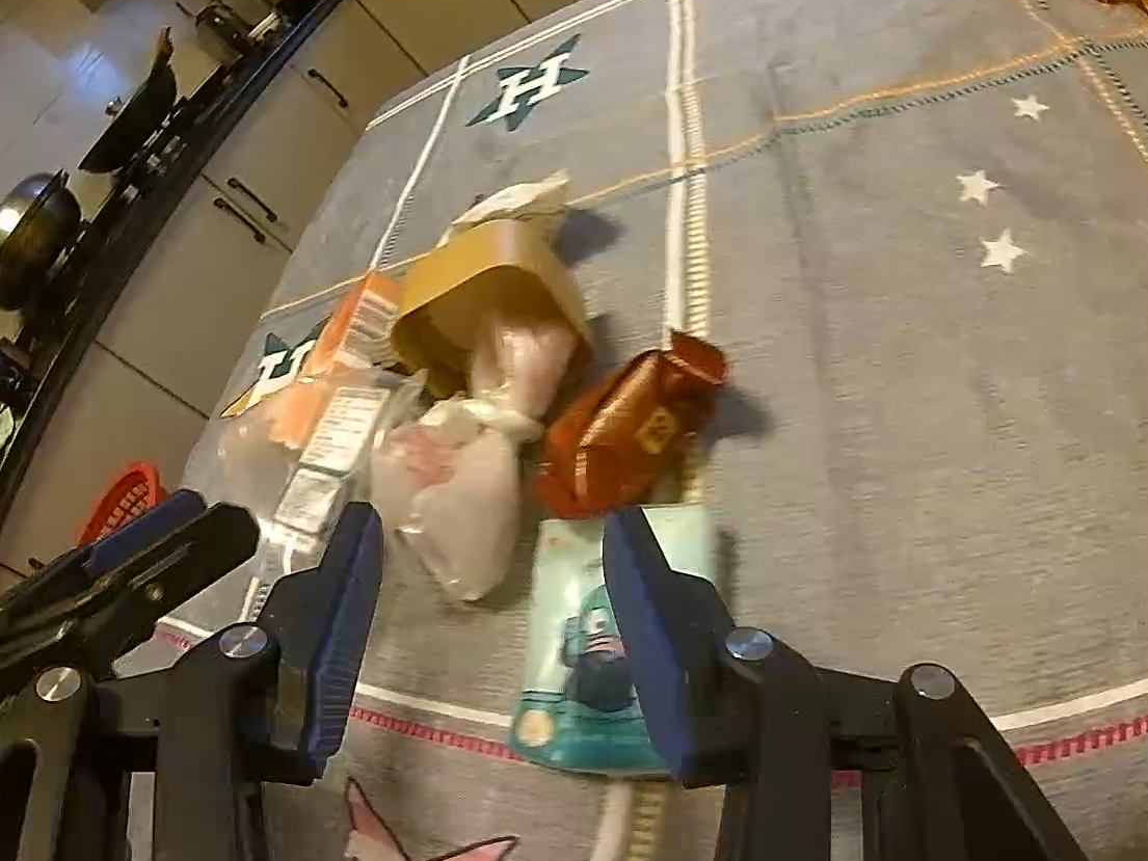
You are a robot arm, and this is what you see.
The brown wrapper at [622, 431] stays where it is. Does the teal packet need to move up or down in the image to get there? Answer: up
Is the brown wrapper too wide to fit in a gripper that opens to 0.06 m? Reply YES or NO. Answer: NO
